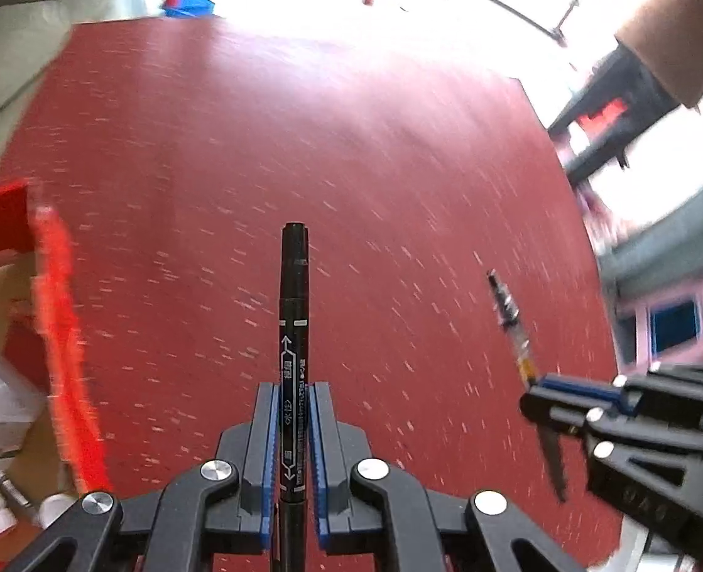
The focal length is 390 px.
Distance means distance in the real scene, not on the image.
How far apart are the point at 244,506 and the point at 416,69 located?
23.09 inches

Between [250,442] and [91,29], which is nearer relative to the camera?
[250,442]

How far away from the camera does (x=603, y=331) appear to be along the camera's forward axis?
42.9 centimetres

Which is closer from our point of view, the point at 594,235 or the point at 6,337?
the point at 6,337

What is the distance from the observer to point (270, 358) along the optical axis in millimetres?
302

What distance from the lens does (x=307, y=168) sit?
381 millimetres

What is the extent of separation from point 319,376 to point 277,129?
0.263 m

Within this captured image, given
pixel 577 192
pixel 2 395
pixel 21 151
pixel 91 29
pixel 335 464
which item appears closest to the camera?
pixel 335 464

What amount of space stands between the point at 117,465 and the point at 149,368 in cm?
8.4

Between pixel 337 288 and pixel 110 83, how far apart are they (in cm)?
37.2

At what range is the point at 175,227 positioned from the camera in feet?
1.045

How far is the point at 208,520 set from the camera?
0.063m

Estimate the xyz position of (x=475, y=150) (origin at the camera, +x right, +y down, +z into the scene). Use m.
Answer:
(0.167, -0.176, 0.470)

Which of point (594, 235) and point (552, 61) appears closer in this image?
point (594, 235)

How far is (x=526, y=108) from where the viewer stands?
56.3 cm

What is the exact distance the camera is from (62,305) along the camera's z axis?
0.229 m

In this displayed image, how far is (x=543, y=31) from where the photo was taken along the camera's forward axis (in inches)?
77.27

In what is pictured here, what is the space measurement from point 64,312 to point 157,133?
219mm

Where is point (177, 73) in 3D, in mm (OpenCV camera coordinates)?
(-203, -266, 389)

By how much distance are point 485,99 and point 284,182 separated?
0.377 meters

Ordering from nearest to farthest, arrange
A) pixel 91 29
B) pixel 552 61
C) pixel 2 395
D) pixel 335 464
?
pixel 335 464 < pixel 2 395 < pixel 91 29 < pixel 552 61

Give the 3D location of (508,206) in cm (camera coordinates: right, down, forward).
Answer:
(19.8, -9.8, 44.9)

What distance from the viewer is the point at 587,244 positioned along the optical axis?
478 mm
